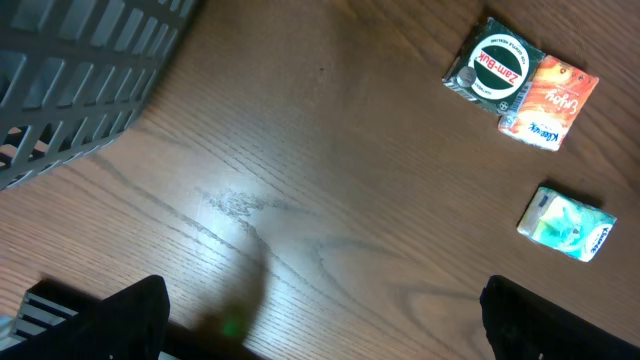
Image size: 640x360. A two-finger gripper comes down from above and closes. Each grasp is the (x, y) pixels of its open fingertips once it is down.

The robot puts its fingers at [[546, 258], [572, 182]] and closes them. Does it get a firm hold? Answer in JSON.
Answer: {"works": true}

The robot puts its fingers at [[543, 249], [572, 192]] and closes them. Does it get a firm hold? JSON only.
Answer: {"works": true}

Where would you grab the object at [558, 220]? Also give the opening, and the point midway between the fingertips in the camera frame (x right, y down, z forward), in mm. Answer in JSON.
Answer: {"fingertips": [[539, 251], [577, 189]], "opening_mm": 75, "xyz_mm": [249, 42, 340]}

